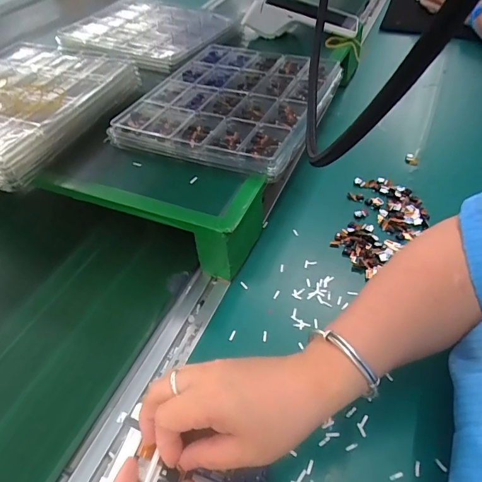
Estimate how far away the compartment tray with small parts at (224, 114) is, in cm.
54.9
